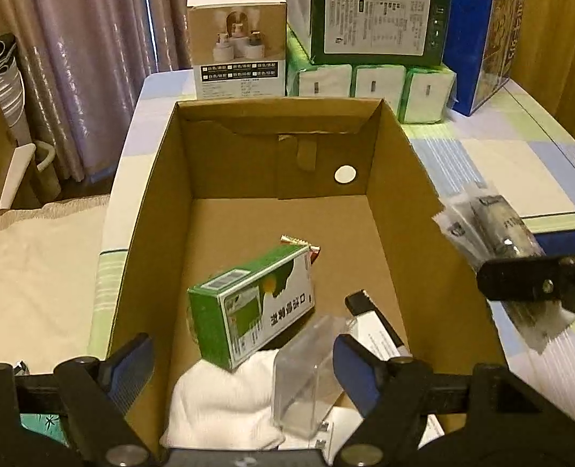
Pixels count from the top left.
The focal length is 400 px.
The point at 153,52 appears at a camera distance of 141.5 cm.
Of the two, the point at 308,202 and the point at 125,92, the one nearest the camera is the point at 308,202.
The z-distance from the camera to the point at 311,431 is 24.1 cm.
